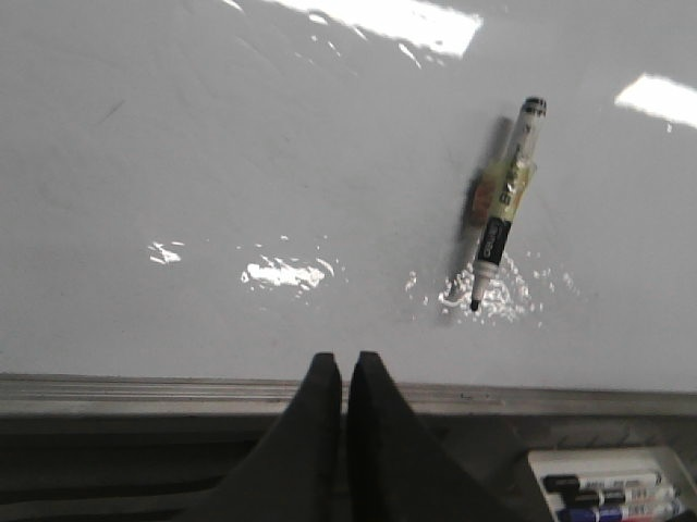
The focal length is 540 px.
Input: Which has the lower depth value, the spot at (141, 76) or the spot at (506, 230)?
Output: spot at (141, 76)
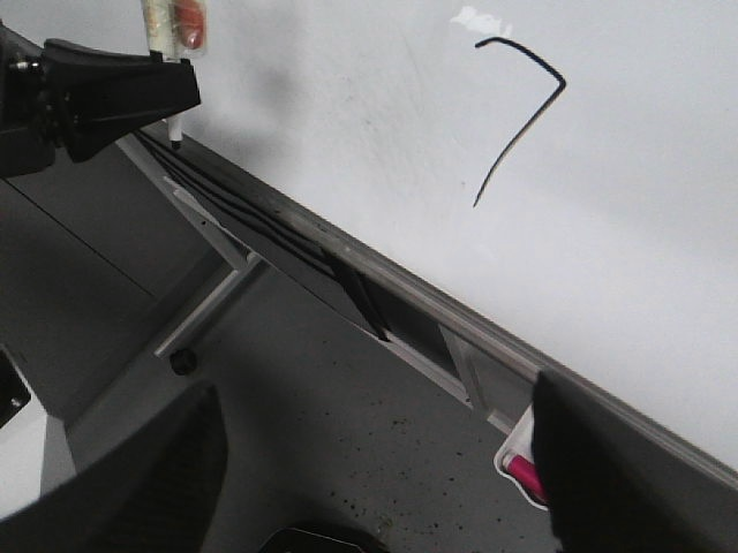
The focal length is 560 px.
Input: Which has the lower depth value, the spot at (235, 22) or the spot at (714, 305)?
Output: spot at (714, 305)
